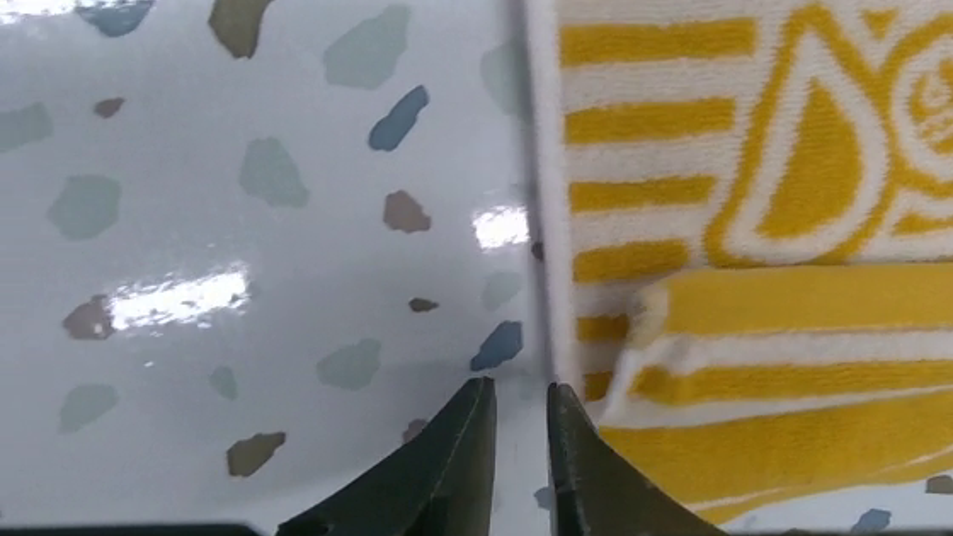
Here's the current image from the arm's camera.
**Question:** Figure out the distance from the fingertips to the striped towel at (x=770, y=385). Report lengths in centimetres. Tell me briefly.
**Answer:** The striped towel at (x=770, y=385) is located 6.2cm from the end effector's fingertips.

